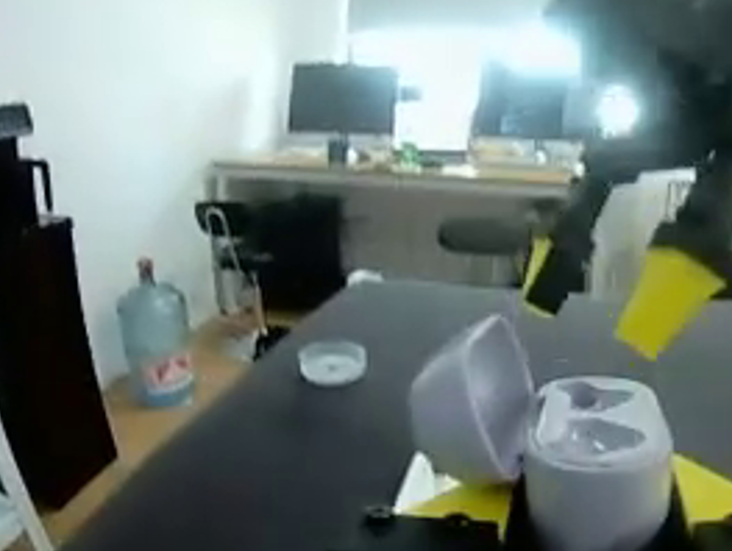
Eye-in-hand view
From the lens, the spot at pixel (299,196) is about 2449 millimeters away.
In this image, the depth of the spot at pixel (652,335) is roughly 193 millimeters.
From the lens, the spot at pixel (538,112) is about 2060 millimeters away.
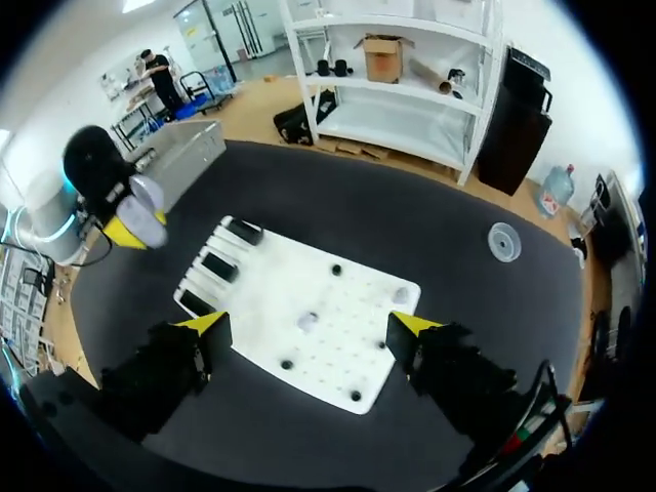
From the lens, the spot at pixel (343,145) is about 1476 millimeters away.
In this image, the depth of the spot at pixel (455,131) is roughly 1254 millimeters.
From the lens, the spot at pixel (286,107) is about 2066 millimeters away.
